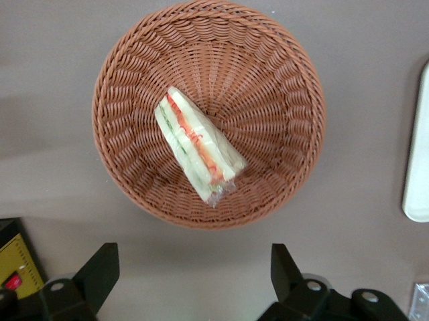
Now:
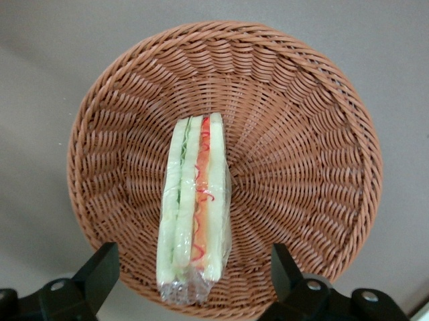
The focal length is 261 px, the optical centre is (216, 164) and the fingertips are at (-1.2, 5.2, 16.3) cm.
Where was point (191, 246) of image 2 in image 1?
[208, 169]
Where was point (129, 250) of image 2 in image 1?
[192, 209]
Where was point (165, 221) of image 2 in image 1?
[184, 168]
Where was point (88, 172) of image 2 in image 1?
[132, 181]
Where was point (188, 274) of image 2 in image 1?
[217, 184]
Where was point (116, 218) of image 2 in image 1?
[170, 196]
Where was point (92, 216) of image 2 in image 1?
[155, 204]
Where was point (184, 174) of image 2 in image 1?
[177, 136]
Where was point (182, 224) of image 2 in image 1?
[194, 162]
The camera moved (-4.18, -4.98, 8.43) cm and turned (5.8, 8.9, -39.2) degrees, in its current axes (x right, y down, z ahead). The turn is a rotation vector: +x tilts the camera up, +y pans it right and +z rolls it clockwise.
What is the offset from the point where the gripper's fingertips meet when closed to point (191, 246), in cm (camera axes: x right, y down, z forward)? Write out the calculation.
Same point in image 1: (208, 169)
Lens distortion: small
Without the rotation = (208, 169) rotated by (-5.8, -8.9, 39.2) degrees = (160, 174)
Shift in y = 174 - 246 = -72 px
Pixels from centre = 174 - 164 = 10 px
Depth = (focal length * move down - pixels from centre * move ahead) / shift = (261 * (-4.98) - 10 * 8.43) / (-72) = (-1299.78 - 84.3) / (-72) = -1384.08 / (-72) = 19.2 cm
Right of the camera = (x - centre x) * depth / focal length = (191 - 216) * 19.2 / 261 = -1.8 cm
Down from the camera = (y - centre y) * depth / focal length = (246 - 164) * 19.2 / 261 = 6.0 cm
Offset = (right, down, depth) - fingertips = (-1.8, 6.0, 19.2) - (-1.2, 5.2, 16.3) = (-0.6, 0.8, 2.9) cm
Would closing now pinch that exact spot? no
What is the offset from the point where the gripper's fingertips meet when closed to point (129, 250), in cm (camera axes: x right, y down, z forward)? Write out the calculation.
Same point in image 1: (192, 209)
Lens distortion: small
Without the rotation = (192, 209) rotated by (-5.8, -8.9, 39.2) degrees = (119, 196)
Shift in y = 196 - 250 = -54 px
Pixels from centre = 196 - 164 = 32 px
Depth = (focal length * move down - pixels from centre * move ahead) / shift = (261 * (-4.98) - 32 * 8.43) / (-54) = (-1299.78 - 269.76) / (-54) = -1569.54 / (-54) = 29.1 cm
Right of the camera = (x - centre x) * depth / focal length = (129 - 216) * 29.1 / 261 = -9.7 cm
Down from the camera = (y - centre y) * depth / focal length = (250 - 164) * 29.1 / 261 = 9.6 cm
Offset = (right, down, depth) - fingertips = (-9.7, 9.6, 29.1) - (-1.2, 5.2, 16.3) = (-8.5, 4.4, 12.8) cm
Would closing now pinch that exact spot? no
